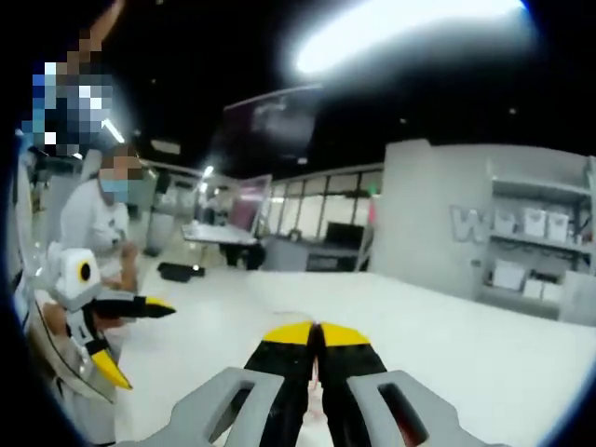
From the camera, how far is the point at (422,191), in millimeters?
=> 2382
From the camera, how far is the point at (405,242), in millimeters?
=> 2497
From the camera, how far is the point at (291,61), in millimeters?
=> 1671
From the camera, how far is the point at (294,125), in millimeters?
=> 654
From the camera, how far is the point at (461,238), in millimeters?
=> 1882
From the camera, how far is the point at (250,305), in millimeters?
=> 458
